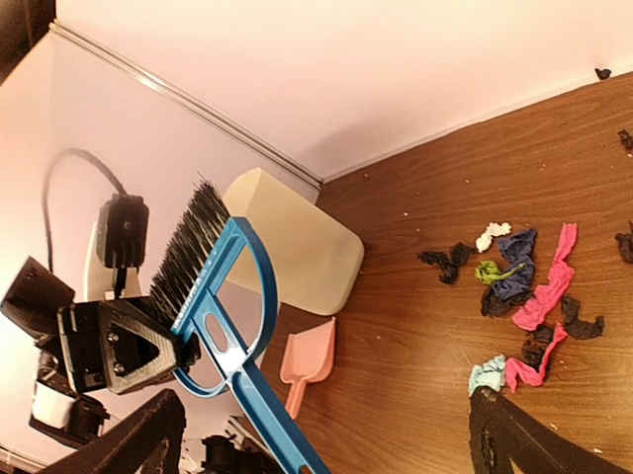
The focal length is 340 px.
Can you see whether the point at (547, 277) or the point at (212, 135) is farther from the camera?
(a) the point at (547, 277)
(b) the point at (212, 135)
Answer:
(b) the point at (212, 135)
Can you estimate how far the point at (508, 96) is from the point at (123, 97)?
(a) 899 millimeters
(b) 540 millimeters
(c) 195 millimeters
(d) 325 millimeters
Answer:
(a) 899 millimeters
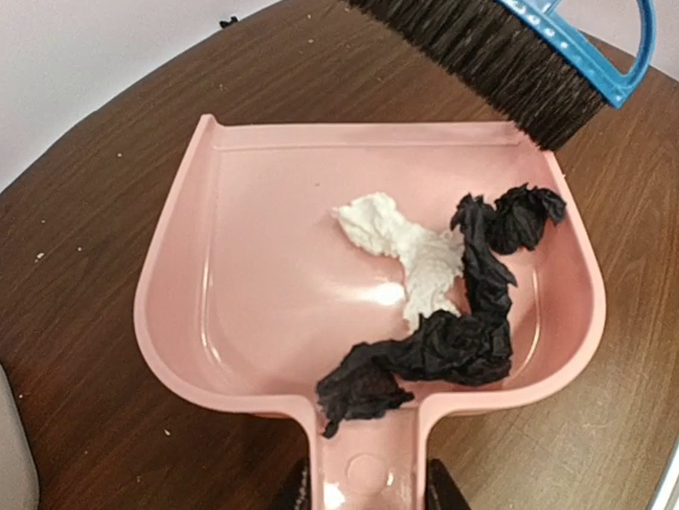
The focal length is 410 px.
Can you see whether the point at (608, 182) or the point at (497, 181) is farther from the camera?
(a) the point at (608, 182)
(b) the point at (497, 181)
Answer:
(a) the point at (608, 182)
Can you estimate how far the point at (130, 353) is from the point at (608, 182)?
(a) 199 millimeters
(b) 955 millimeters
(c) 91 millimeters
(d) 435 millimeters
Answer:
(d) 435 millimeters
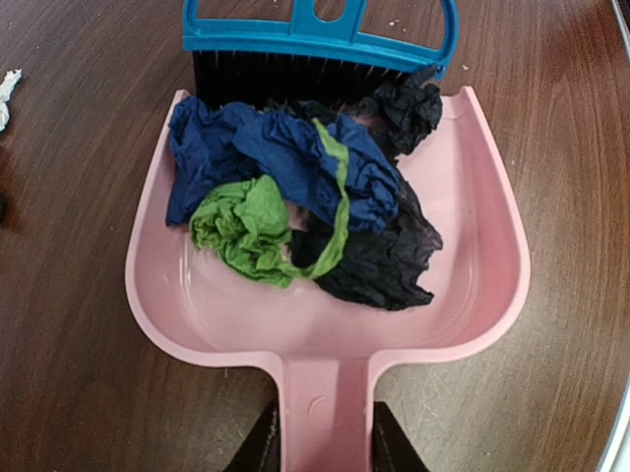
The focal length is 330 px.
Can you see whether the point at (478, 189) or the point at (194, 12) is farther from the camera?
(a) the point at (478, 189)
(b) the point at (194, 12)
Answer:
(a) the point at (478, 189)
Can you estimate how far the point at (523, 295) is from the point at (322, 435)?
(a) 73 millimeters
(b) 37 millimeters
Answer:
(a) 73 millimeters
